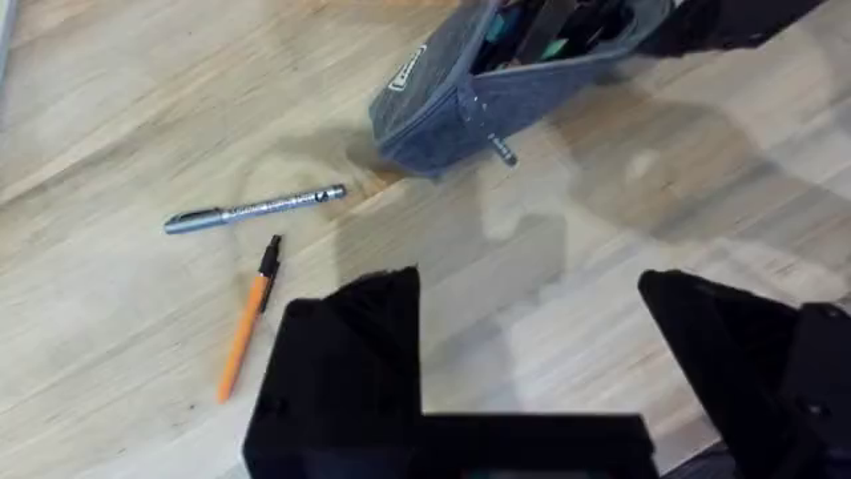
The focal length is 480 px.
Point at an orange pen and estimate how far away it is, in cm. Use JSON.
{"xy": [261, 286], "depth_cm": 39.1}
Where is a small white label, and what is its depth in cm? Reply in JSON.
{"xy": [396, 85], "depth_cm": 35.7}
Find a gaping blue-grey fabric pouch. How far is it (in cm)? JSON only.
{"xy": [444, 111], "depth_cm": 31.6}
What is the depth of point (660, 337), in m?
0.44
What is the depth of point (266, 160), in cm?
38.8
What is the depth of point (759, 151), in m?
0.43
